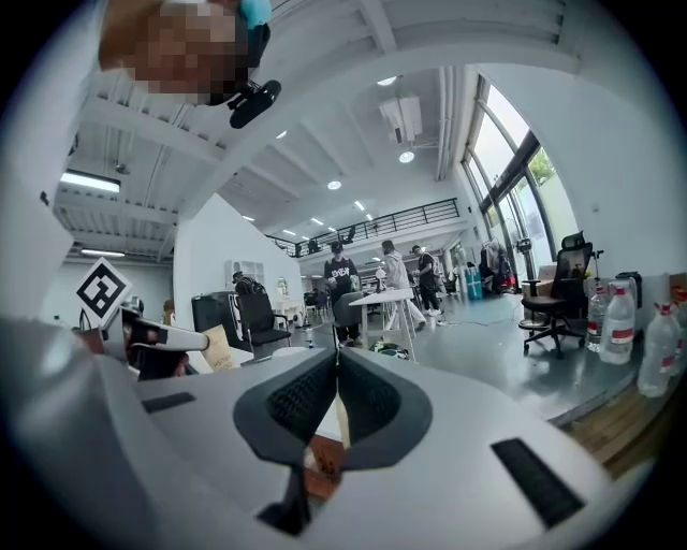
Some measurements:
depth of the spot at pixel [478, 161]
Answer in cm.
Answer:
314.6
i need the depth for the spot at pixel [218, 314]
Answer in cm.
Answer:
198.0
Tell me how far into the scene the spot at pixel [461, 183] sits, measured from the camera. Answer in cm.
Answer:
427.1
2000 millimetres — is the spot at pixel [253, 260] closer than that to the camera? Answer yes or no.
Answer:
no
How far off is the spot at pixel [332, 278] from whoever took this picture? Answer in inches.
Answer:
94.0
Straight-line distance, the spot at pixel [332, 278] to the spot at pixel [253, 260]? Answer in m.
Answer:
2.879
